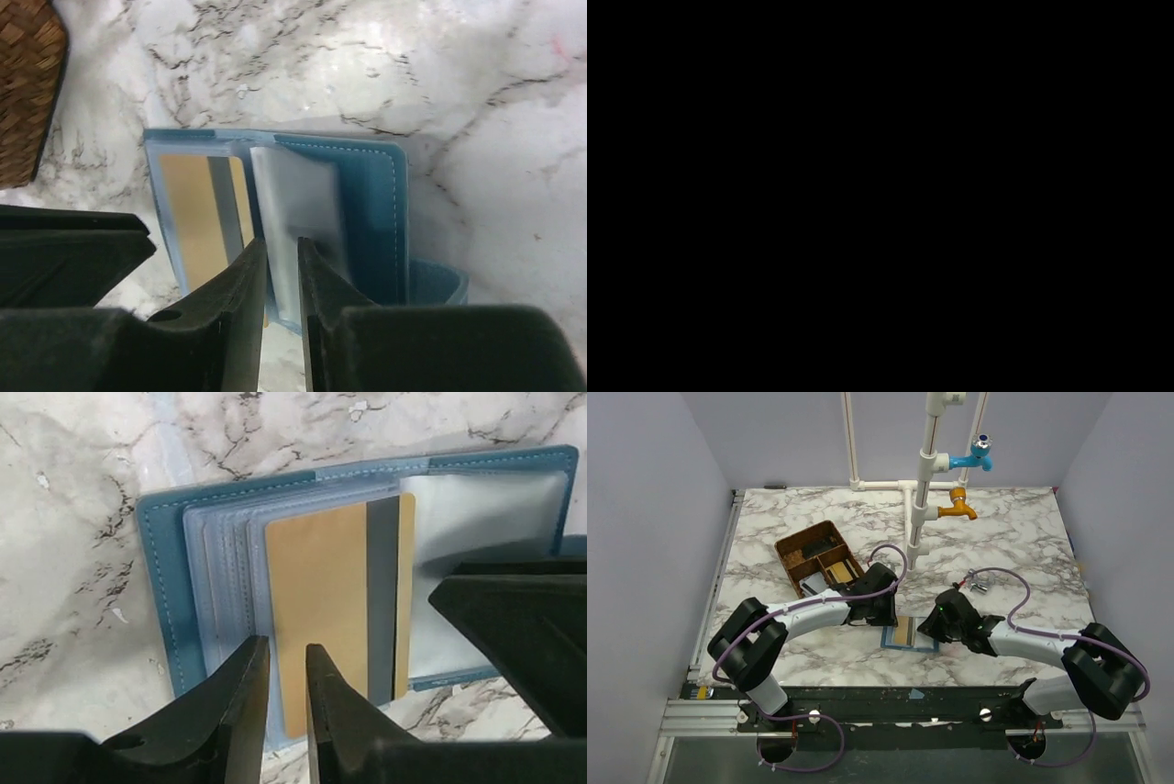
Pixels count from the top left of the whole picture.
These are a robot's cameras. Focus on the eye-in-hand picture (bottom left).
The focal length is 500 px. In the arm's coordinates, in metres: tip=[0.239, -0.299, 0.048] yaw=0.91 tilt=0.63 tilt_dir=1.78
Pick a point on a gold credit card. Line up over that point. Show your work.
Gold credit card: pixel (332, 600)
Going straight down, the gripper lands at: (260, 630)
Gap right in the picture ≈ 0.025 m
Gap up in the picture ≈ 0.007 m
Picture right, in the arm's axes = (cos(yaw), sin(yaw)) = (cos(0.91), sin(0.91)) = (0.614, 0.790)
Picture up, in the arm's axes = (-sin(yaw), cos(yaw)) = (-0.790, 0.614)
Move = gap right * picture right + gap up * picture up = 0.025 * (0.614, 0.790) + 0.007 * (-0.790, 0.614) = (0.010, 0.024) m
New position = tip + move = (0.239, -0.299) + (0.010, 0.024) = (0.249, -0.275) m
Length of the move = sqrt(0.010^2 + 0.024^2) = 0.026 m
Already lined up (within 0.02 m)? 0.026 >= 0.02, so no
